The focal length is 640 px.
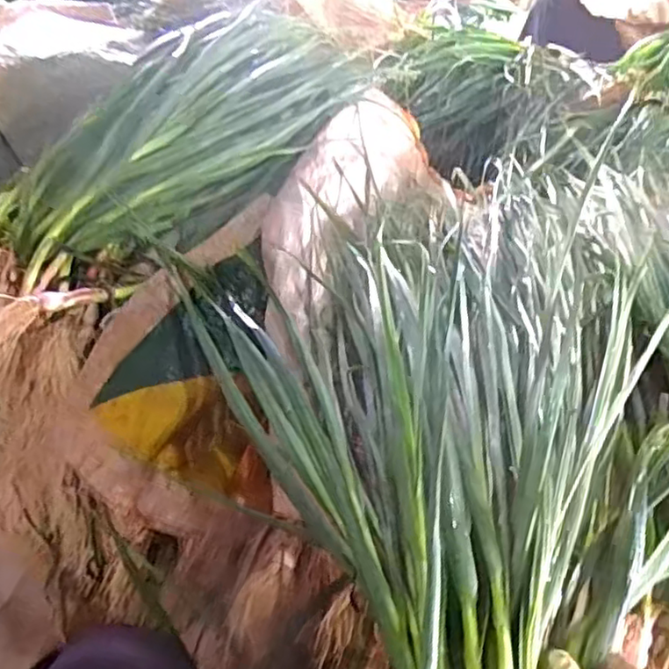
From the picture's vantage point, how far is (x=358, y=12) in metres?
1.339

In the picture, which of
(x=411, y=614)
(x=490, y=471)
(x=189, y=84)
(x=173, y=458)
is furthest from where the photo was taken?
(x=189, y=84)

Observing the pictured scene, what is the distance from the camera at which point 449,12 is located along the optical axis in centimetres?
146.6

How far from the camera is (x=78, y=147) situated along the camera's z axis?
2.380 feet

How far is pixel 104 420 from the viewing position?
0.580 m

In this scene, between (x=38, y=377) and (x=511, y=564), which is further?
(x=38, y=377)

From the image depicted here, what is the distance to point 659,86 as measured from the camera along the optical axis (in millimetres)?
1289

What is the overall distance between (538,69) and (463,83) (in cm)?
16.6

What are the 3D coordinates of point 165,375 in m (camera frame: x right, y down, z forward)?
(-0.158, 0.039, 0.607)

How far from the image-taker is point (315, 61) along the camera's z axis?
85.1 cm

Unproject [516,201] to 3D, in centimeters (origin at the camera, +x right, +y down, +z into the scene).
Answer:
(22.6, -16.4, 80.3)

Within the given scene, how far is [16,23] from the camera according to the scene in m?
1.101

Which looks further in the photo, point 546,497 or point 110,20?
point 110,20

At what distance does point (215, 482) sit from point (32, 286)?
0.262 metres

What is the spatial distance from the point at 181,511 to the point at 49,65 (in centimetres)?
74.1

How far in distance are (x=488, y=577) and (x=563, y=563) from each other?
0.048 metres

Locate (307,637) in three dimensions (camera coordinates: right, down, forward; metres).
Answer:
(-0.022, 0.246, 0.510)

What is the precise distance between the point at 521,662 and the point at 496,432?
0.166 m

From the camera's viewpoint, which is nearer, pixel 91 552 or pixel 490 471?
pixel 490 471

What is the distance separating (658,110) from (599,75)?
0.426ft

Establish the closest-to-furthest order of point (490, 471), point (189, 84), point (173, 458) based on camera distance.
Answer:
point (490, 471) < point (173, 458) < point (189, 84)

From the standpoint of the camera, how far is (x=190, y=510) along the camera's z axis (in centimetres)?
58.2

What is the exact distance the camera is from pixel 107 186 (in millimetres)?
677
